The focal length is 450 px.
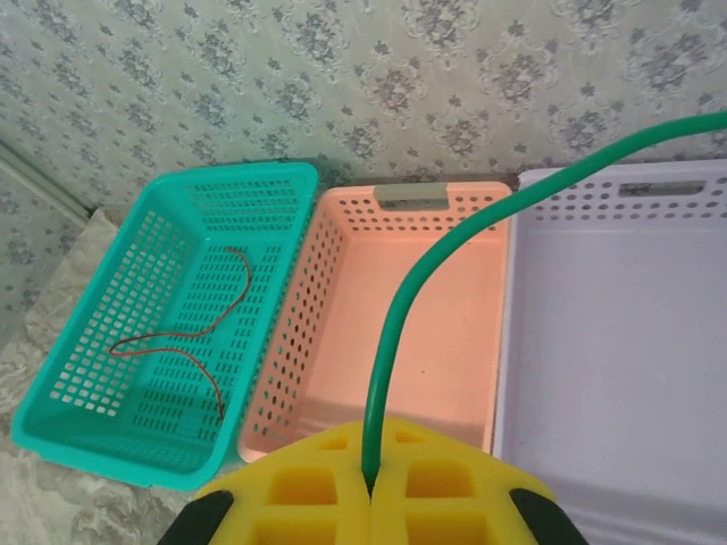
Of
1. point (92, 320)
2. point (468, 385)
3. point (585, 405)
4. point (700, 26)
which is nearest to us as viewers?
point (700, 26)

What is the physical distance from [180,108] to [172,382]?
0.332 metres

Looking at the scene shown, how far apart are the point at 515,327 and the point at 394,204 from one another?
19.4 centimetres

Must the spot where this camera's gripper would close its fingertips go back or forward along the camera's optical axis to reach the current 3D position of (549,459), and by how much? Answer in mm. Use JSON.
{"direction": "forward", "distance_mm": 277}

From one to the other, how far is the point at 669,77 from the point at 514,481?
41.4 centimetres

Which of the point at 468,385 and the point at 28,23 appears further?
the point at 28,23

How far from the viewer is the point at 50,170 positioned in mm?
757

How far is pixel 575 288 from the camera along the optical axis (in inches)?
17.24

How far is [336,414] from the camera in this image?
0.449 metres

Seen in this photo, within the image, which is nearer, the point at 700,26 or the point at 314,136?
the point at 700,26

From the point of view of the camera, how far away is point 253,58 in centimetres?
44.4

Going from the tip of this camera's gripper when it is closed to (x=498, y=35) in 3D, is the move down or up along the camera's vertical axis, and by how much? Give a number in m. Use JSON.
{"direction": "up", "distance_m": 0.231}

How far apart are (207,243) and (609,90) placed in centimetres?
52.5

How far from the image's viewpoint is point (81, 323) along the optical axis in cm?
49.8

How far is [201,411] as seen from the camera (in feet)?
1.642

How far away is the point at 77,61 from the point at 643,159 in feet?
2.050

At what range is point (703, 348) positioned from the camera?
37.6 cm

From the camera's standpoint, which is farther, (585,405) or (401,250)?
(401,250)

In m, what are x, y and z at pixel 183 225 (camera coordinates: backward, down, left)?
(-0.621, -0.067, 0.255)

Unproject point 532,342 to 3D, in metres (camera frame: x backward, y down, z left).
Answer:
(-0.425, 0.067, -0.161)

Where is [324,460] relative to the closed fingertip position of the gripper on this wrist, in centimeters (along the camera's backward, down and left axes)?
(2.0, -0.4, 0.8)

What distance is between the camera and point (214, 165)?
62.0cm

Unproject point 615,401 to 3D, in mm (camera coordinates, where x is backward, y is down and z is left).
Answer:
(-377, 110, -214)

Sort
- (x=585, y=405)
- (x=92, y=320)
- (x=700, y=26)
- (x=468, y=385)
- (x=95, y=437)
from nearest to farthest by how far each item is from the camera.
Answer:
1. (x=700, y=26)
2. (x=585, y=405)
3. (x=468, y=385)
4. (x=95, y=437)
5. (x=92, y=320)

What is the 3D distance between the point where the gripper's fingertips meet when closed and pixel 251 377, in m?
0.312

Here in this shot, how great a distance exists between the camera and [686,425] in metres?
0.353

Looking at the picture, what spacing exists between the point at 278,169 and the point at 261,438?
0.297 m
